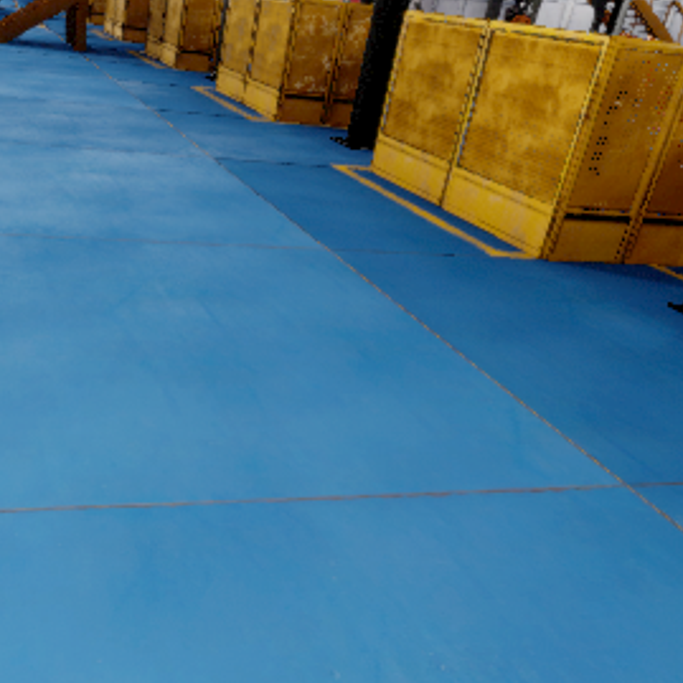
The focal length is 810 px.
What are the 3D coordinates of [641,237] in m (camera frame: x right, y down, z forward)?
(3.09, -1.14, 9.71)

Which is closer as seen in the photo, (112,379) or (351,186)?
(112,379)

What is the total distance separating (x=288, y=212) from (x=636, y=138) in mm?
3577

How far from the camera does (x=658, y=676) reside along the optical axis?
3503 mm

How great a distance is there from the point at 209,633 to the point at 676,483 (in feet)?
10.1

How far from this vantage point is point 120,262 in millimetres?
6590

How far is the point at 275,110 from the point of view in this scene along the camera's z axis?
15.7 m

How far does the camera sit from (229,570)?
11.1 ft

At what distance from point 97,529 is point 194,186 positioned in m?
6.76

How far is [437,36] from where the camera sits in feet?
36.1

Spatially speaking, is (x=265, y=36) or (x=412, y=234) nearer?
(x=412, y=234)

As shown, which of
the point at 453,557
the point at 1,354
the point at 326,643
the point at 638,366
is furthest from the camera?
the point at 638,366

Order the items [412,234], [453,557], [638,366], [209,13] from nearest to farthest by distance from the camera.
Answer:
1. [453,557]
2. [638,366]
3. [412,234]
4. [209,13]

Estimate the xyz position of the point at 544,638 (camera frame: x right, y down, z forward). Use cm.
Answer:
(76, 119, 353)

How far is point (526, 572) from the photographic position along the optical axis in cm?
392

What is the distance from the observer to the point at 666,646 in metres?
3.69

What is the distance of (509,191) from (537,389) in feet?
14.3

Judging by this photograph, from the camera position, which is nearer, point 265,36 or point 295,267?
point 295,267

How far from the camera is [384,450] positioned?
15.2 ft

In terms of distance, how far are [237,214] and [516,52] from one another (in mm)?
3665

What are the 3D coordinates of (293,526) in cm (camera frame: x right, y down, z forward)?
(-25, 85, 379)

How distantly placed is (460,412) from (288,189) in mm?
5709

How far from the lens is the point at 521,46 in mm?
9605
